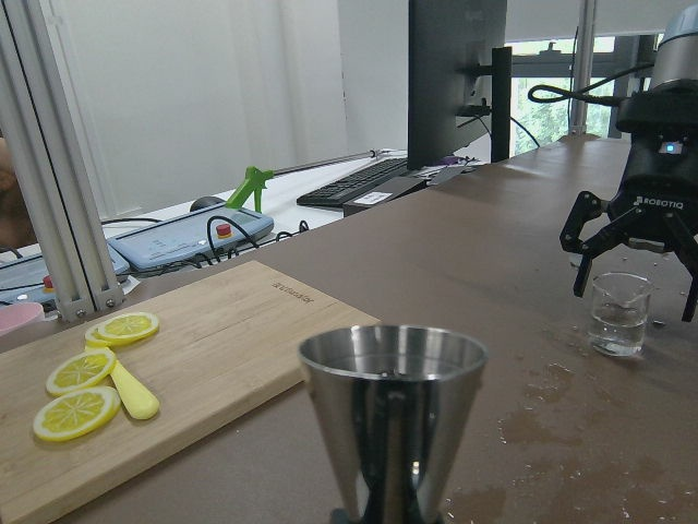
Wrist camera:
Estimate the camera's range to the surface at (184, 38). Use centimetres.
252.5 cm.
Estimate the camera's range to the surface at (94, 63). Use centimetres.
227.7 cm.
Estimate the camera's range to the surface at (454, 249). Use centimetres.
69.5 cm.
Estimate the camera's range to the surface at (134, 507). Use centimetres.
33.6 cm.
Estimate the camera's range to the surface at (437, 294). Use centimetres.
57.9 cm.
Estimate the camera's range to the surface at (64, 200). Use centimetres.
53.7 cm.
